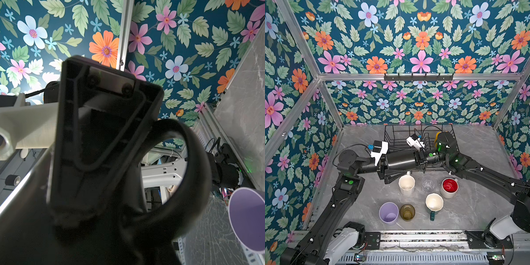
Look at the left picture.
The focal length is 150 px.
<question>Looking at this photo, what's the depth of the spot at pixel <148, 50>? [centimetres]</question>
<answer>51.9 cm</answer>
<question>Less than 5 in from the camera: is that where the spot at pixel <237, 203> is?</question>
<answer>no</answer>
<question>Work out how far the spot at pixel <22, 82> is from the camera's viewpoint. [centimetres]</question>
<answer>62.2 cm</answer>
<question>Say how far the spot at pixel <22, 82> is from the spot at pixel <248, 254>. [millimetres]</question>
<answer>899 mm</answer>
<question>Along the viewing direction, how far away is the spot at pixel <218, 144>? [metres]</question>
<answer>0.484 m</answer>
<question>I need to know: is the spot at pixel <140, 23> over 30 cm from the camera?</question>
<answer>yes</answer>
